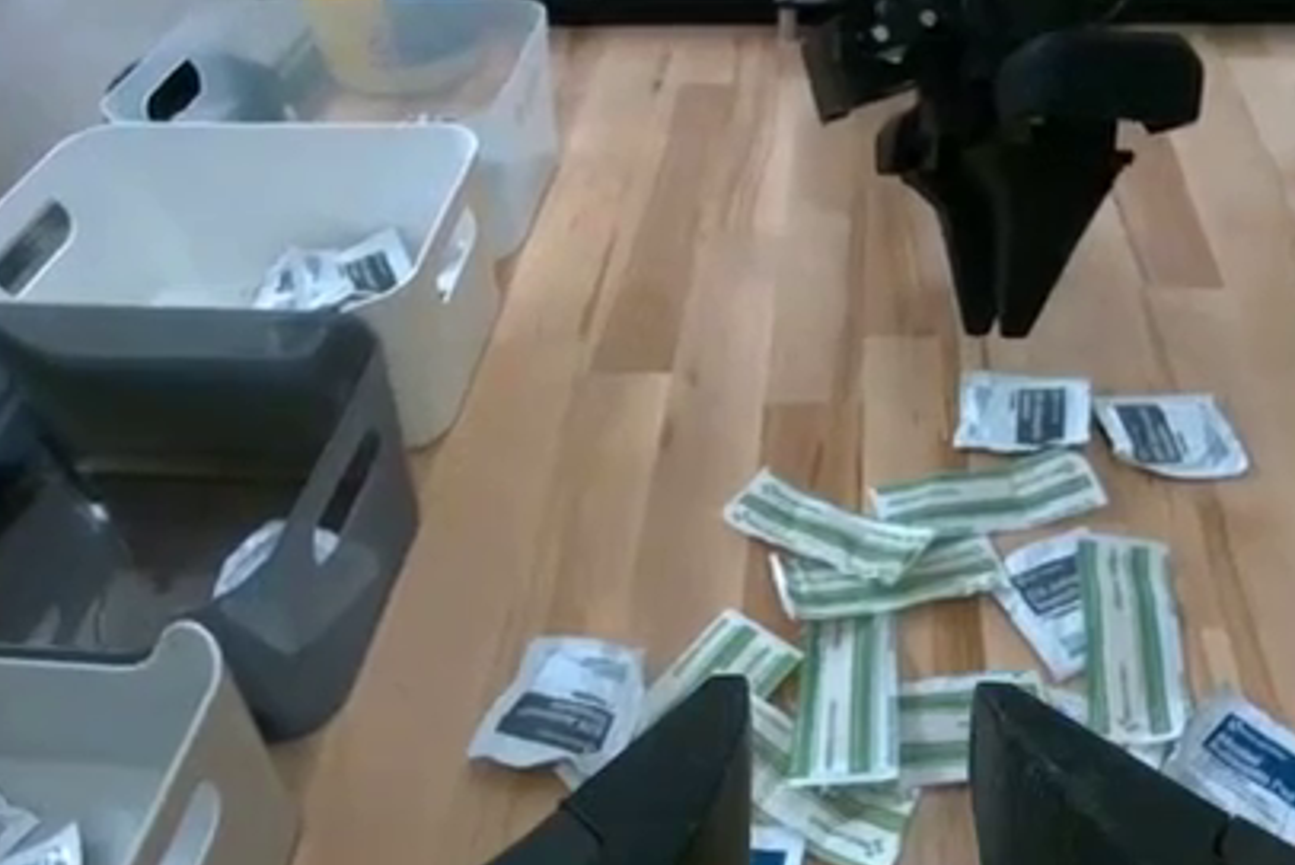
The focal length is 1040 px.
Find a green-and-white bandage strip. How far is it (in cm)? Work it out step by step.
Location: (1012, 496)
Opposite edges: (888, 519), (1094, 479)
Size in the image = √((1094 − 888)² + (519 − 479)²) = 210 px
Actual size ≈ 8.6 cm
Depth = focal length × actual size / size in the image = 1040 × 8.6 / 210 = 42.6 cm
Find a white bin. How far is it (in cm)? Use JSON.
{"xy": [154, 215], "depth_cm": 49.6}
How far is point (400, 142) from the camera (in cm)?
46.8
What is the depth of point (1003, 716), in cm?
9.6
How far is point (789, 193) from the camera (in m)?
0.571
